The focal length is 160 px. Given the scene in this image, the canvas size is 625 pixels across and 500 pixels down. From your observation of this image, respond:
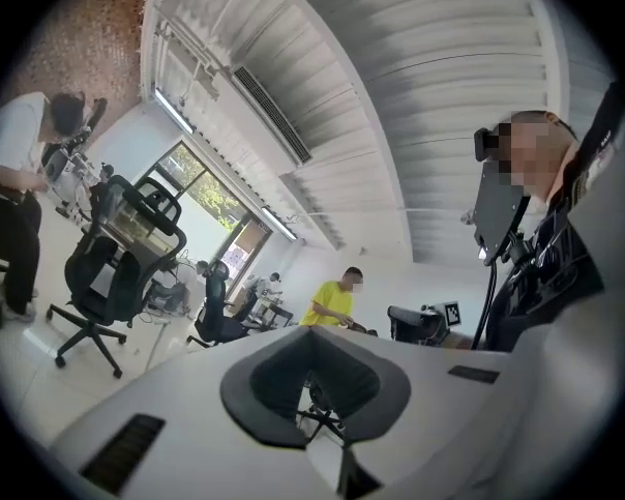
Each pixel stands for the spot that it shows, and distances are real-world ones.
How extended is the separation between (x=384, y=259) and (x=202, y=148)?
6.94 m

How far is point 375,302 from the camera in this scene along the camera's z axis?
4.15 m

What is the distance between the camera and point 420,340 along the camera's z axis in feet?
1.29

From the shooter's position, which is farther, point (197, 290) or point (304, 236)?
point (304, 236)

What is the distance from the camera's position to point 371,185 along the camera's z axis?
2886 mm

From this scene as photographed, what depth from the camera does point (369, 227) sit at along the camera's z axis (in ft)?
13.35

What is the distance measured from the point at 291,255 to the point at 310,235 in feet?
4.78

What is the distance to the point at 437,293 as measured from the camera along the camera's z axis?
3396mm

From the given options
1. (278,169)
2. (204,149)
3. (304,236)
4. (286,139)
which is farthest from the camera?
(304,236)

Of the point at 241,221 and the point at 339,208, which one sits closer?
the point at 339,208

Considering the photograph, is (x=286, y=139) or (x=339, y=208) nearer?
(x=286, y=139)

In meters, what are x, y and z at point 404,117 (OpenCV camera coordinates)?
(1.259, -1.823, 1.551)

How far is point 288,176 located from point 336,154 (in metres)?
1.59

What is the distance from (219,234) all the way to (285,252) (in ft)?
9.47

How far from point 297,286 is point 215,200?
4467 millimetres

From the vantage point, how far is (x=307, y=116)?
216.4 centimetres

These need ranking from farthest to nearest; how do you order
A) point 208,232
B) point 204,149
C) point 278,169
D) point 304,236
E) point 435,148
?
point 304,236
point 208,232
point 204,149
point 278,169
point 435,148

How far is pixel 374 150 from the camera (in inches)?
87.36

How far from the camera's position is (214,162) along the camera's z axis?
4.27 meters

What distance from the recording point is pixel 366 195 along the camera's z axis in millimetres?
3168

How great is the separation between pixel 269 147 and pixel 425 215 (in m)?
3.44

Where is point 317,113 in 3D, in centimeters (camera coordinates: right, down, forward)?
(6.9, -223.7, 204.9)

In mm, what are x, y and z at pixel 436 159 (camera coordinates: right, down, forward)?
(1891, -1372, 1795)
